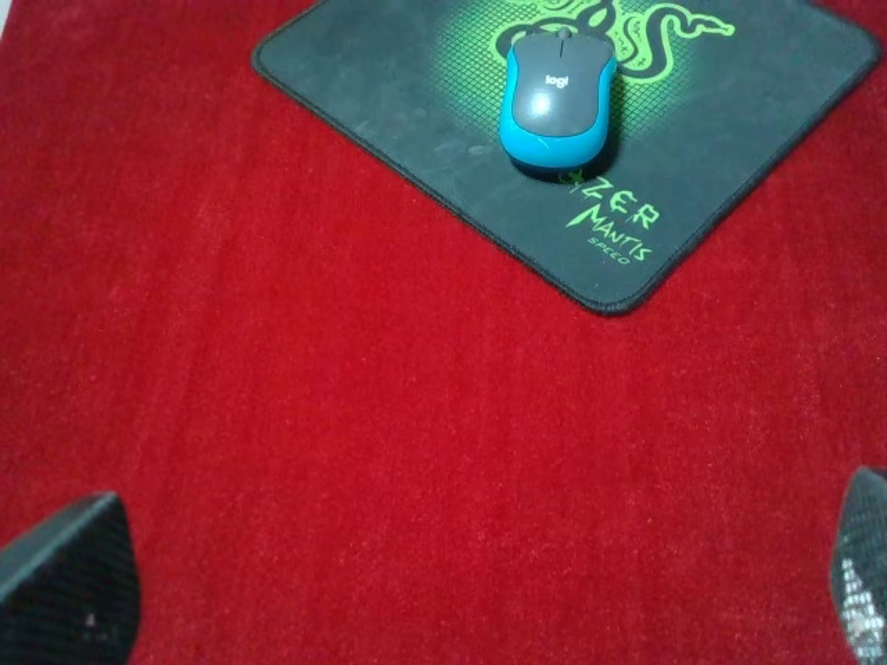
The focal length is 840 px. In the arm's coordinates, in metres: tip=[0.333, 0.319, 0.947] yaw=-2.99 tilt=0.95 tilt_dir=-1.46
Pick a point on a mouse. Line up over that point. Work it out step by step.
Mouse: at (556, 100)
Where the gripper would land: below the picture
Error right in the picture ≈ 0.060 m
Error up in the picture ≈ 0.277 m
Picture right, in the arm's axes = (cos(yaw), sin(yaw)) = (cos(-2.99), sin(-2.99)) = (-0.989, -0.151)
Picture up, in the arm's axes = (-sin(yaw), cos(yaw)) = (0.151, -0.989)
Move = error right × picture right + error up × picture up = 0.060 × (-0.989, -0.151) + 0.277 × (0.151, -0.989) = (-0.018, -0.283) m
Goal = tip + move = (0.333, 0.319) + (-0.018, -0.283) = (0.315, 0.036) m
Length of the move = √((-0.018)² + (-0.283)²) = 0.284 m
Lined up before the move (within 0.02 m)? 0.284 ≥ 0.02, so no
